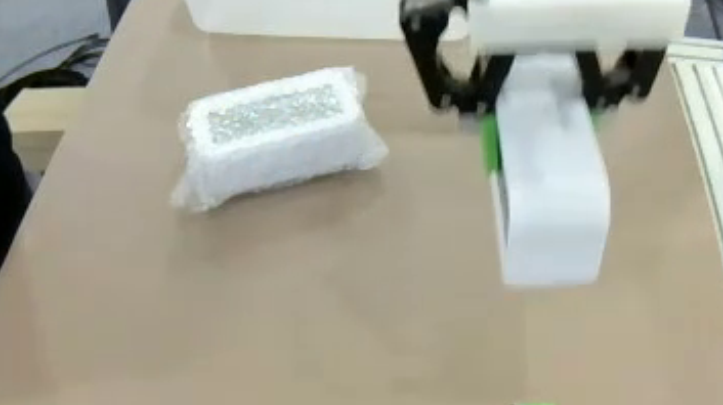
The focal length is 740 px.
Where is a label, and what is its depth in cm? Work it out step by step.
Location: (275, 133)
Opposite edges: (185, 159), (365, 112)
Apparent size = √((365 − 185)² + (159 − 112)²) = 186 px
Actual size ≈ 15.0 cm
Distance from the camera = focal length × actual size ÷ apparent size = 740 × 15.0 ÷ 186 = 59.7 cm
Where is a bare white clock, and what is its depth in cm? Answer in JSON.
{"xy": [551, 189], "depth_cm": 32.5}
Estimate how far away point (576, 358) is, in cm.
50.2
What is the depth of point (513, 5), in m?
0.225
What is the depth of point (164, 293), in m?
0.569
